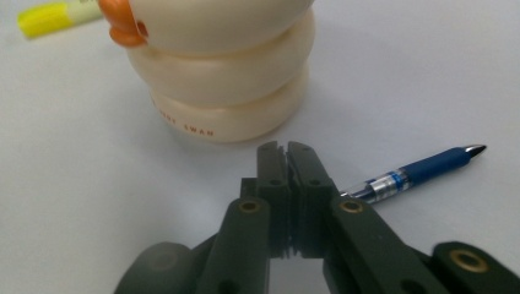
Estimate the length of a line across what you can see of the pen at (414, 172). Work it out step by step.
True size ≈ 1.1 cm
Edge pixels: (411, 163), (419, 184)
Size in the image = sqrt((419 - 411)^2 + (184 - 163)^2) = 22 px
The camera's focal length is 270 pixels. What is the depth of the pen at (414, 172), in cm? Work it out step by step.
Depth = focal length * true size / size in the image = 270 * 1.1 / 22 = 13.5 cm
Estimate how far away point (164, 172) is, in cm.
15.8
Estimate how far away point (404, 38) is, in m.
0.214
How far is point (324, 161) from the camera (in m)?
0.157
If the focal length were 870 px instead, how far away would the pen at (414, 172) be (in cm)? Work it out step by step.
Depth = focal length * true size / size in the image = 870 * 1.1 / 22 = 43.5 cm
